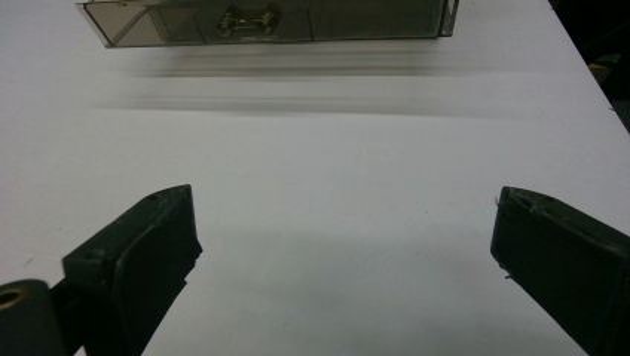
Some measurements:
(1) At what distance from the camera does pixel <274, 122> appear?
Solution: About 20.2 centimetres.
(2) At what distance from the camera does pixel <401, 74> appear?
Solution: About 21.7 centimetres.
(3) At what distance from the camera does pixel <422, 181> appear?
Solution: About 15.7 centimetres.
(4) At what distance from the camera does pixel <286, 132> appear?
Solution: About 19.4 centimetres.
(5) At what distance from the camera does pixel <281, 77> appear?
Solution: About 23.5 centimetres.
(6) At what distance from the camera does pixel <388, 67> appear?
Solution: About 22.4 centimetres.
